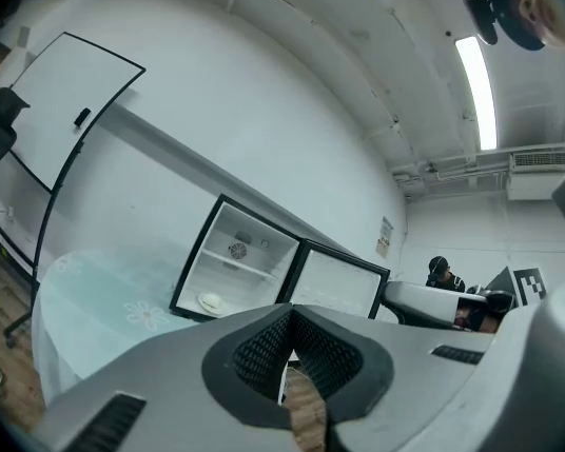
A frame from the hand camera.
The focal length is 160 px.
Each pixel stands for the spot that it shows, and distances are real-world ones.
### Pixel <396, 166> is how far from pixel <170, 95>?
about 280.2 centimetres

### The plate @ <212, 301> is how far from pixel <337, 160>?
about 159.4 centimetres

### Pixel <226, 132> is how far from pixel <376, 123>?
about 181.1 centimetres

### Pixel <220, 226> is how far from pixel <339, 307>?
about 64.5 centimetres

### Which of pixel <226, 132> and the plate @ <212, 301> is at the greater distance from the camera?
pixel <226, 132>

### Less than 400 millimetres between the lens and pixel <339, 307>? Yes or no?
no

